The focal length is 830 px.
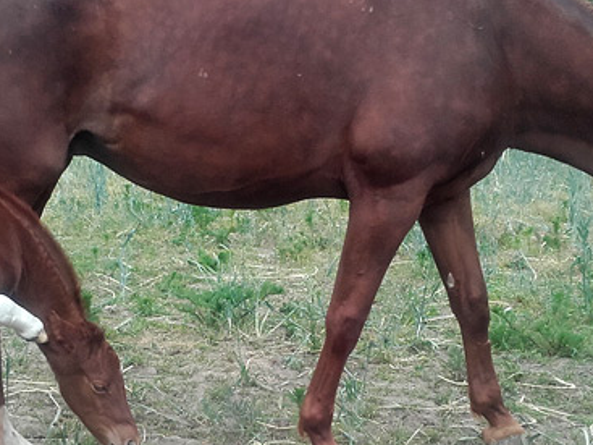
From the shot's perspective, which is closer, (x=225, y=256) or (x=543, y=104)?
(x=543, y=104)

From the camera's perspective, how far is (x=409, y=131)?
3184 mm

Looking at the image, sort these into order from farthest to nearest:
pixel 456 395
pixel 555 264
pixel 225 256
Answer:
pixel 555 264
pixel 225 256
pixel 456 395

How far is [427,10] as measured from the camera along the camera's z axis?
3.32 metres

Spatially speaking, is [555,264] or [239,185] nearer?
[239,185]

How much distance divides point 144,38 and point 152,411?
177 cm

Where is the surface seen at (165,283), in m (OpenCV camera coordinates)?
(-0.87, 0.41, 5.50)

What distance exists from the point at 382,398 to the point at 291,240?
2.60m

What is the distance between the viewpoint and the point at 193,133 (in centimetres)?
325

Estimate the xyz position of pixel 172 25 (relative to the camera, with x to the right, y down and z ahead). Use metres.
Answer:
(-0.48, -0.76, 3.23)

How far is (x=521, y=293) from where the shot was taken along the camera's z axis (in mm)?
5694

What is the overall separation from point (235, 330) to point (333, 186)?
1.74 meters

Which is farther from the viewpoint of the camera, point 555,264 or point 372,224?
point 555,264

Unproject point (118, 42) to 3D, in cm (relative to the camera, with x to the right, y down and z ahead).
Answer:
(-68, -69, 320)

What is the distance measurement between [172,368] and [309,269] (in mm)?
1860

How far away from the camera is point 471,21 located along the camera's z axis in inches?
132

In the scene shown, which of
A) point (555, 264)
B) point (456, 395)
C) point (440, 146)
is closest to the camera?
point (440, 146)

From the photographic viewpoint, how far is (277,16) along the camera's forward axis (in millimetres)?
3285

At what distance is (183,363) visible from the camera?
4.52m

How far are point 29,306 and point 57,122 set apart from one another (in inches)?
28.5

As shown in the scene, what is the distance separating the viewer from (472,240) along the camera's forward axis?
3.80m

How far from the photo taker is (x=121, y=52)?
126 inches

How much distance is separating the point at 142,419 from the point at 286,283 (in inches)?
81.9
